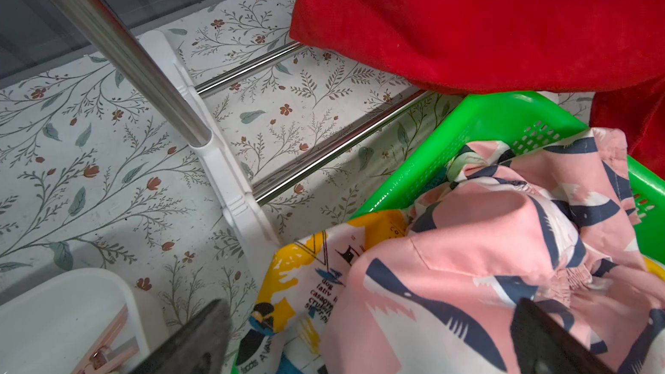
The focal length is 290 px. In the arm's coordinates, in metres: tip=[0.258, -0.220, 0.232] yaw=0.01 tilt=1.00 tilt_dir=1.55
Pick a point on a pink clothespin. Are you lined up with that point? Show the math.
Pink clothespin: pixel (98, 363)
Where the gripper would land if it went straight down: (365, 316)
Offset right in the picture ≈ -0.219 m
Offset up in the picture ≈ -0.029 m
Picture right, in the arm's axes = (cos(yaw), sin(yaw)) = (cos(0.01), sin(0.01)) = (1.000, 0.010)
Picture up, in the arm's axes = (-sin(yaw), cos(yaw)) = (-0.010, 1.000)
Move = offset right · picture right + offset up · picture up = -0.219 · (1.000, 0.010) + (-0.029) · (-0.010, 1.000) = (-0.219, -0.031) m
Goal = tip + move = (0.258, -0.220) + (-0.219, -0.031) = (0.039, -0.251) m
Length of the move = √((-0.219)² + (-0.031)²) = 0.221 m
Lined up (within 0.02 m)? 0.221 ≥ 0.02, so no
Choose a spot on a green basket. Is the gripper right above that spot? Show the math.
Green basket: pixel (521, 120)
Where the gripper would land if it went straight down: (365, 316)
Offset right in the picture ≈ 0.172 m
Offset up in the picture ≈ 0.178 m
Picture right, in the arm's axes = (cos(yaw), sin(yaw)) = (cos(0.01), sin(0.01)) = (1.000, 0.010)
Picture up, in the arm's axes = (-sin(yaw), cos(yaw)) = (-0.010, 1.000)
Move = offset right · picture right + offset up · picture up = 0.172 · (1.000, 0.010) + 0.178 · (-0.010, 1.000) = (0.170, 0.180) m
Goal = tip + move = (0.258, -0.220) + (0.170, 0.180) = (0.428, -0.040) m
Length of the move = √(0.170² + 0.180²) = 0.248 m
Lined up (within 0.02 m)? 0.248 ≥ 0.02, so no
